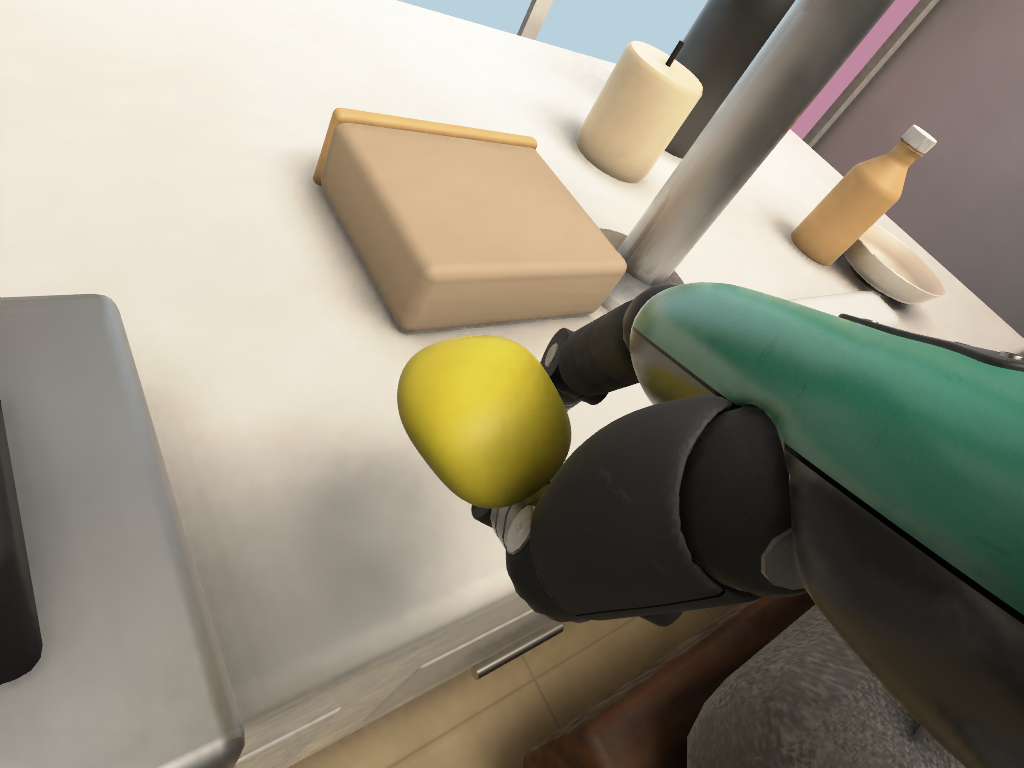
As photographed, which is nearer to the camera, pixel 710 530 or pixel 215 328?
pixel 710 530

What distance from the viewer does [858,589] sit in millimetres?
73

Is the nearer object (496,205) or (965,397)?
(965,397)

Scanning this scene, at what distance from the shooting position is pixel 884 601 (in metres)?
0.070

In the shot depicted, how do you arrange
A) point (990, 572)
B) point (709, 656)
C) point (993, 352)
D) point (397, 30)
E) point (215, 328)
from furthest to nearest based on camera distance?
point (709, 656), point (397, 30), point (215, 328), point (993, 352), point (990, 572)

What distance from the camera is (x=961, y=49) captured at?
139.8 cm

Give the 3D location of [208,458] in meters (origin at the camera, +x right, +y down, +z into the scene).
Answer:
(-0.137, 0.034, 0.272)

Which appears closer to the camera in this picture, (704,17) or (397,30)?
(397,30)

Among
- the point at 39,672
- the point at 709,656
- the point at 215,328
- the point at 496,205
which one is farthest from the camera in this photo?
the point at 709,656

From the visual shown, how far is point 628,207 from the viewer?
2.135 feet

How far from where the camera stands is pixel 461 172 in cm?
42.5

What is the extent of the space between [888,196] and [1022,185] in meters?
0.952

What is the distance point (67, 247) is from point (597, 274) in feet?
1.032

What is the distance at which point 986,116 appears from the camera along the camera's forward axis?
138.1 centimetres

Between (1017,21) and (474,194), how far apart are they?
62.64 inches

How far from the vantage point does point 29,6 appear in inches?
16.52

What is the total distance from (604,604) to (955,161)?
1772mm

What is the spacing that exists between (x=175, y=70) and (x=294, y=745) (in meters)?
0.673

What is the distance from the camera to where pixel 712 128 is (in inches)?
17.25

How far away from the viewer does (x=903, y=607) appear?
0.068 meters

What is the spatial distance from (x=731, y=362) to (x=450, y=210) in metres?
0.311

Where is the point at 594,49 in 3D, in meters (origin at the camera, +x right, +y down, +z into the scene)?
(0.142, -0.576, 1.040)

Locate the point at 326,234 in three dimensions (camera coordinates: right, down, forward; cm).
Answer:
(-12.4, -10.0, 40.5)
